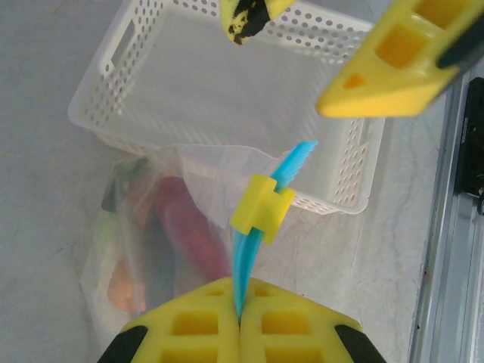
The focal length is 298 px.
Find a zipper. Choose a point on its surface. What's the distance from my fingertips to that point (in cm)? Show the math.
Where the fingertips would meet: pixel (240, 294), depth ≈ 9.3 cm
Zipper: pixel (246, 257), depth ≈ 6.8 cm
Ahead = object depth - fingertip depth = 6.8 - 9.3 = -2.5 cm
Right of the fingertips ≈ 0.1 cm
Down from the fingertips ≈ -1.8 cm
Distance = sqrt(ahead^2 + right^2 + down^2) = sqrt((-2.5)^2 + 0.1^2 + (-1.8)^2) = 3.1 cm
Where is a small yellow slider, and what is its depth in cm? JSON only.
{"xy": [261, 208], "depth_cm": 6.7}
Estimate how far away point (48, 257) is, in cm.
35.4
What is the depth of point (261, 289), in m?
0.082
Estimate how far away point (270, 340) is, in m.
0.060
